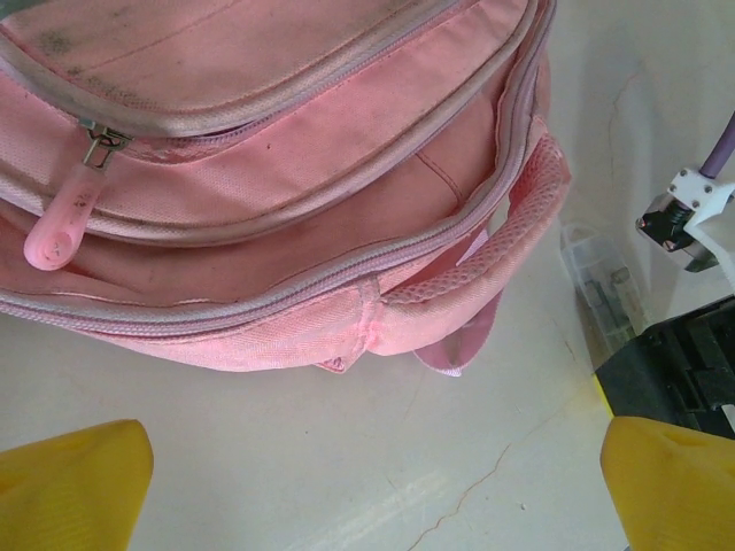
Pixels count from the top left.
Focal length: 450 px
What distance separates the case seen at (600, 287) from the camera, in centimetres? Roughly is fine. 31 centimetres
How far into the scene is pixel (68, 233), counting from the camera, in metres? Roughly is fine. 0.12 metres
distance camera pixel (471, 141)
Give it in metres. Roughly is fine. 0.20 metres
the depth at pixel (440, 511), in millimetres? 219 millimetres
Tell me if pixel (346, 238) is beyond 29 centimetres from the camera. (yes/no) no
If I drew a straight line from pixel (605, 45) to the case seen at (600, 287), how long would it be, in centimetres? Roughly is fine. 24 centimetres
